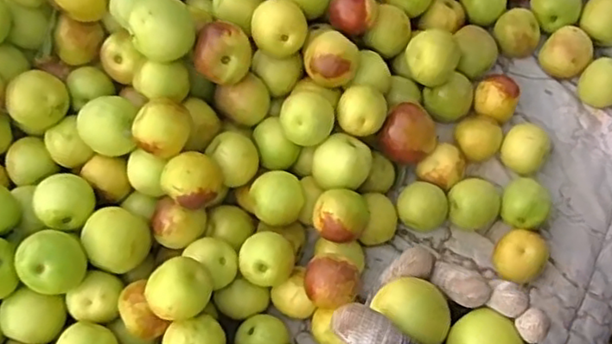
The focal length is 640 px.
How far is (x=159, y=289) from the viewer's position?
0.366m

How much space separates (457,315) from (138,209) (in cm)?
22.6

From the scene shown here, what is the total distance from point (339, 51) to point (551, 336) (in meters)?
0.240

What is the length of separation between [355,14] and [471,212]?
0.155 meters

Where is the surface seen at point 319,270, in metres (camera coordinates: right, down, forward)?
(0.009, 0.061, 0.389)

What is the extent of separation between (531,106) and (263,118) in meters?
0.207

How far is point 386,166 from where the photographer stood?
1.475ft

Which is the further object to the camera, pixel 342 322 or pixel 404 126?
pixel 404 126

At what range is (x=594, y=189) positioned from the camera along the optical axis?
45.7cm

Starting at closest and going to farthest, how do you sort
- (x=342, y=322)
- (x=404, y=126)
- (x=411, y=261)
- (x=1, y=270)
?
(x=342, y=322) < (x=411, y=261) < (x=1, y=270) < (x=404, y=126)

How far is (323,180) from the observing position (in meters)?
0.425

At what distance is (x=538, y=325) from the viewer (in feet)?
0.959

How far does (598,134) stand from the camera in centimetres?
47.3

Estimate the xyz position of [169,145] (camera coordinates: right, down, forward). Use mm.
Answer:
(-82, -15, 398)

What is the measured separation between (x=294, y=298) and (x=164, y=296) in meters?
0.090

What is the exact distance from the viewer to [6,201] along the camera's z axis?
409 mm

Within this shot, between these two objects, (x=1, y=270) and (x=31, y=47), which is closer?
(x=1, y=270)

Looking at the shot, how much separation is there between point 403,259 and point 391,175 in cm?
13.0

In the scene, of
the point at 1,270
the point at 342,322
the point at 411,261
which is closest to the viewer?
the point at 342,322

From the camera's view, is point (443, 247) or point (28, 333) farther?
point (443, 247)

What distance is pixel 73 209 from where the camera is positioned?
40.3 cm

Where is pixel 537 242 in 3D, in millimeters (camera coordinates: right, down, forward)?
(157, 48, 420)

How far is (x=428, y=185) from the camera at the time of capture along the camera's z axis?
44.1 cm
